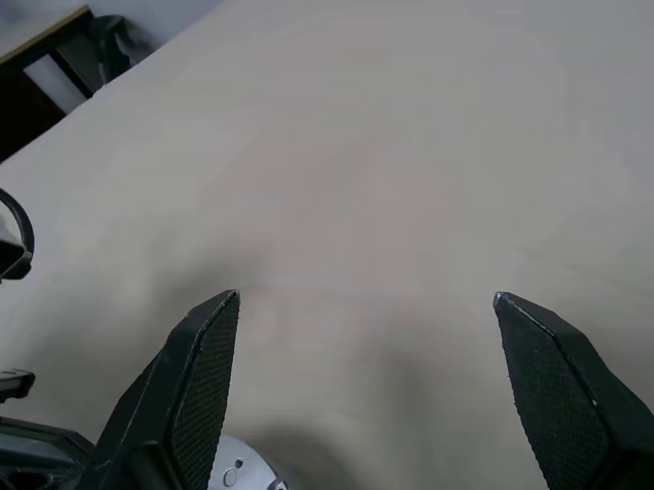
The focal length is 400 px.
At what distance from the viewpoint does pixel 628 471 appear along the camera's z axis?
0.061 meters

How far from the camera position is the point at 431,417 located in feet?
0.448

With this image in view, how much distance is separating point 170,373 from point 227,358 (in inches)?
0.88

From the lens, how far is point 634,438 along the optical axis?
60mm

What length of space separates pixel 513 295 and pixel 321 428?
8.9cm

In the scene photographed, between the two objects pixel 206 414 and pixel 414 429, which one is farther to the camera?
pixel 414 429

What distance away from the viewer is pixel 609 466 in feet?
0.200

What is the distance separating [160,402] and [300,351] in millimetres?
112

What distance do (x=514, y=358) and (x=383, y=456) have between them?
0.068 meters

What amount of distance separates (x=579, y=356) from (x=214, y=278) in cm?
18.9

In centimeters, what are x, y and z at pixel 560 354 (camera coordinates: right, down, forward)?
(4.4, 2.0, 7.4)

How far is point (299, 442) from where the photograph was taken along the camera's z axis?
149mm

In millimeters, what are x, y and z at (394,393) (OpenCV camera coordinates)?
(27, 55, 148)

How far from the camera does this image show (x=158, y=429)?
0.199 ft

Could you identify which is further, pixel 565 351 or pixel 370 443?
pixel 370 443

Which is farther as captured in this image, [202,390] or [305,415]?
[305,415]

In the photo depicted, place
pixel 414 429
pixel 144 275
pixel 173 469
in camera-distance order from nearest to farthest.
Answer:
1. pixel 173 469
2. pixel 414 429
3. pixel 144 275

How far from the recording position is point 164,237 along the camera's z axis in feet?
0.897

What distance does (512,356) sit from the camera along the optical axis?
91 millimetres

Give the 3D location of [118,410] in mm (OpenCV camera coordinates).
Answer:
(-33, 27, 66)

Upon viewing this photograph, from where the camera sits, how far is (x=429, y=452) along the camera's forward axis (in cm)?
12.9

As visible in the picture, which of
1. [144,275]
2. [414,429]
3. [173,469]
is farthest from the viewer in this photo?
[144,275]

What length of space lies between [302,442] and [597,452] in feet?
0.352
